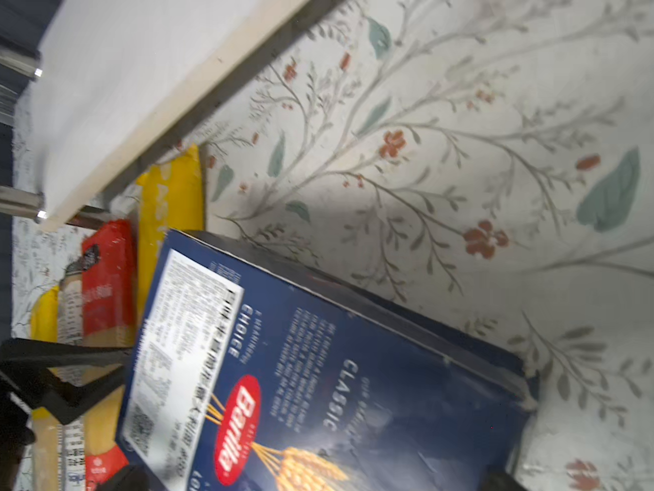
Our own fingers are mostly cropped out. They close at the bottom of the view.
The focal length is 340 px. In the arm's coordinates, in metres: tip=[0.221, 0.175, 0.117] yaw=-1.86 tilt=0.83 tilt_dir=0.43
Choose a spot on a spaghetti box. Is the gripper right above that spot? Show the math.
Spaghetti box: pixel (317, 418)
Where the gripper would land: (366, 450)
Error right in the picture ≈ -0.020 m
Error up in the picture ≈ 0.009 m
Picture right, in the arm's axes = (cos(yaw), sin(yaw)) = (cos(-1.86), sin(-1.86)) = (-0.285, -0.958)
Picture up, in the arm's axes = (-sin(yaw), cos(yaw)) = (0.958, -0.285)
Move = error right · picture right + error up · picture up = -0.020 · (-0.285, -0.958) + 0.009 · (0.958, -0.285) = (0.014, 0.017) m
Target = tip + move = (0.221, 0.175) + (0.014, 0.017) = (0.235, 0.192) m
Length of the move = √(0.014² + 0.017²) = 0.022 m
Lined up (within 0.02 m)? 0.022 ≥ 0.02, so no
